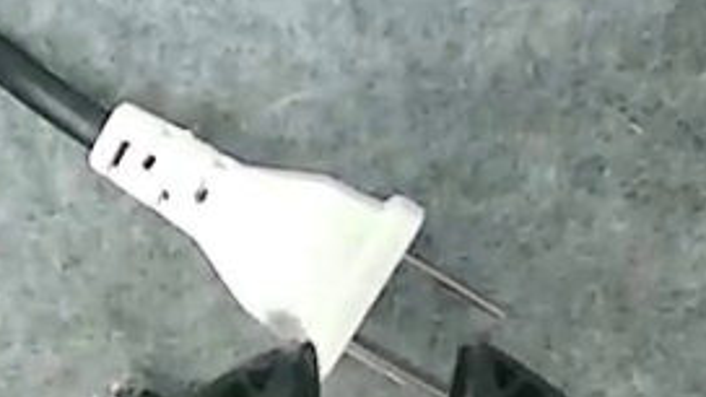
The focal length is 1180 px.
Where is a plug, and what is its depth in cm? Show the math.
Pixel: (263, 224)
Edge pixels: (239, 299), (339, 179)
Apparent span = √((339 − 239)² + (299 − 179)²) = 156 px
True span ≈ 1.9 cm
Depth = focal length × true span ÷ apparent span = 1180 × 1.9 ÷ 156 = 14.4 cm
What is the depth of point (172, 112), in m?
0.151
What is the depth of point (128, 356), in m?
0.155
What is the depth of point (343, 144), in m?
0.153
